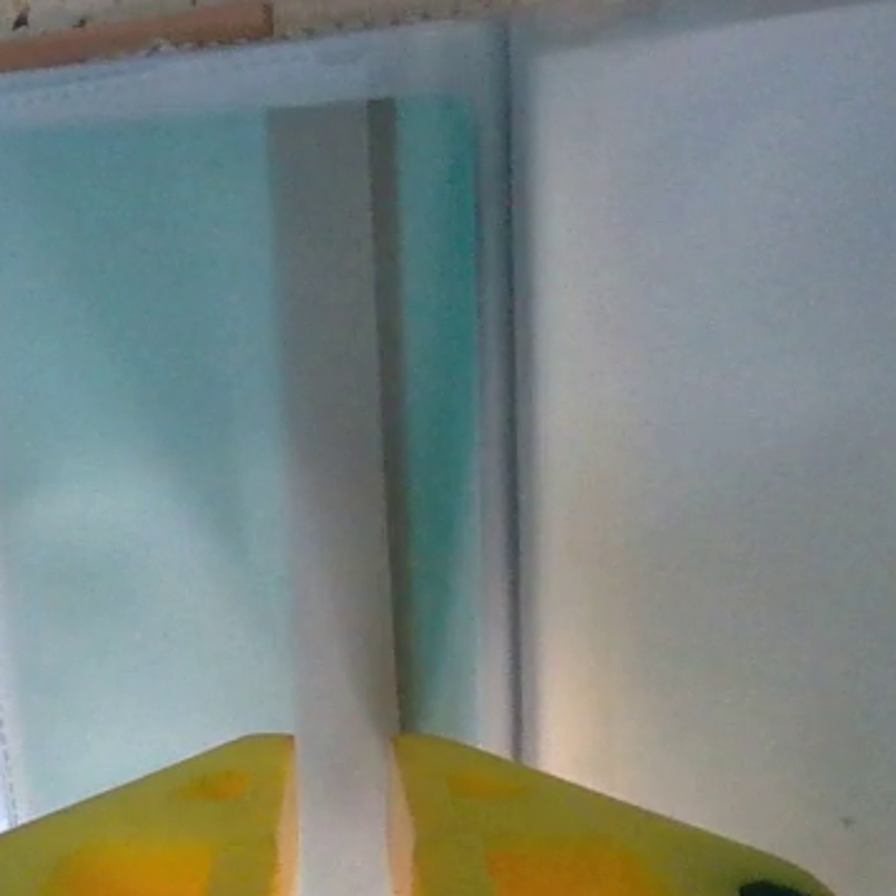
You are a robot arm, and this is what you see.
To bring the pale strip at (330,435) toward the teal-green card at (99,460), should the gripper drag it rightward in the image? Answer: No
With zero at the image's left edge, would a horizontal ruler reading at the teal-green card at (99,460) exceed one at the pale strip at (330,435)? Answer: No
